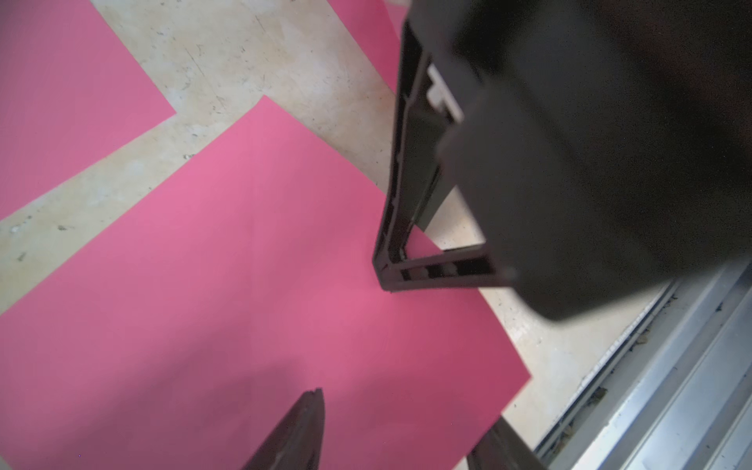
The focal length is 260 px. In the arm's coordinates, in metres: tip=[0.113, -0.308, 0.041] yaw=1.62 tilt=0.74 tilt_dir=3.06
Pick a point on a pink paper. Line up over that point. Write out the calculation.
Pink paper: at (220, 306)
Spot straight below the gripper: (375, 378)
Gap right in the image ≈ -0.074 m
Gap up in the image ≈ 0.031 m
Image right, in the arm's axes = (cos(yaw), sin(yaw)) = (cos(1.62), sin(1.62)) = (-0.049, 0.999)
Image up, in the arm's axes = (-sin(yaw), cos(yaw)) = (-0.999, -0.049)
Move = gap right × image right + gap up × image up = -0.074 × (-0.049, 0.999) + 0.031 × (-0.999, -0.049) = (-0.027, -0.075) m
New position = tip + move = (0.113, -0.308) + (-0.027, -0.075) = (0.086, -0.383) m
Length of the move = √((-0.027)² + (-0.075)²) = 0.080 m
Already lined up (within 0.02 m)? 0.080 ≥ 0.02, so no
